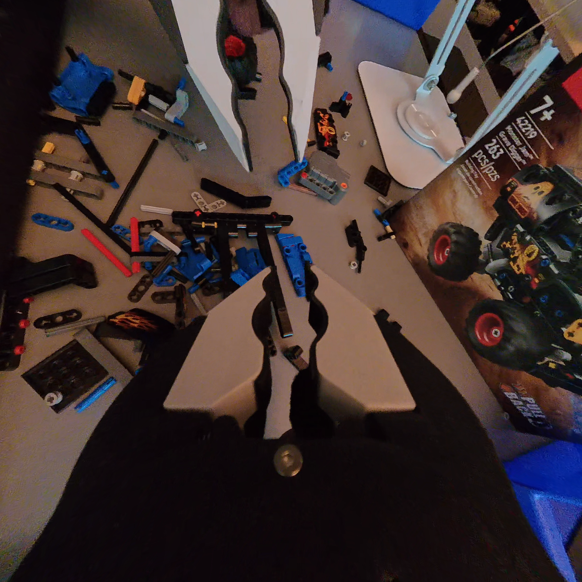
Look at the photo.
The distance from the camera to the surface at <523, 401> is 9.1 inches.
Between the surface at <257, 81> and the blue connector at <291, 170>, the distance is 5.4 inches.
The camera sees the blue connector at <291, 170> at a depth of 9.7 inches.
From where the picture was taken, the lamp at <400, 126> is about 13.6 inches away.
